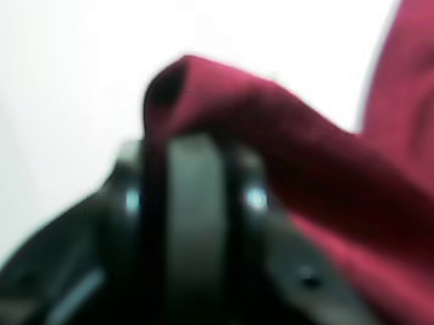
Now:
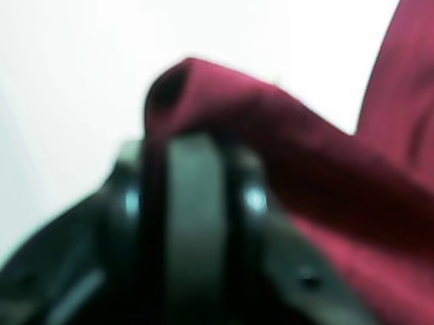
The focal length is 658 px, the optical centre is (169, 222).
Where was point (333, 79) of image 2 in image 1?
[330, 69]
